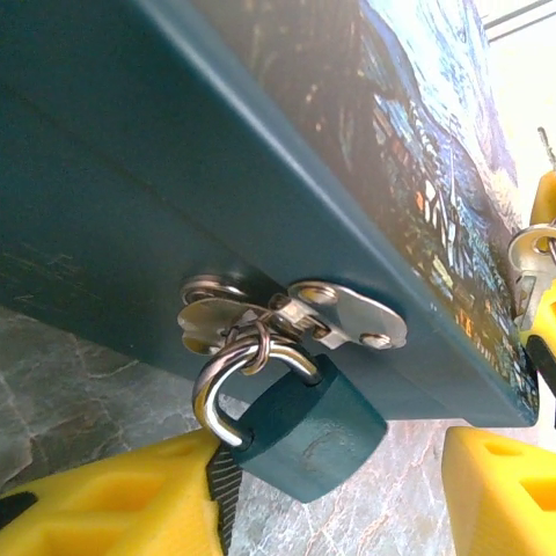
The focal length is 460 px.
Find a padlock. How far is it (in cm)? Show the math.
Location: (312, 429)
Edge pixels: (234, 460), (335, 366)
Size in pixels = sqrt((335 - 234)^2 + (460 - 366)^2) = 138 px
Actual size: about 2.4 cm
Depth = focal length * actual size / size in pixels = 460 * 2.4 / 138 = 8.0 cm
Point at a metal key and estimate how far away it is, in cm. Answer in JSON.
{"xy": [536, 266], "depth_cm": 10.1}
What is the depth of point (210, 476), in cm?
7.5
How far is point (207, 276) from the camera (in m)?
0.068
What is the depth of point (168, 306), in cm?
8.0
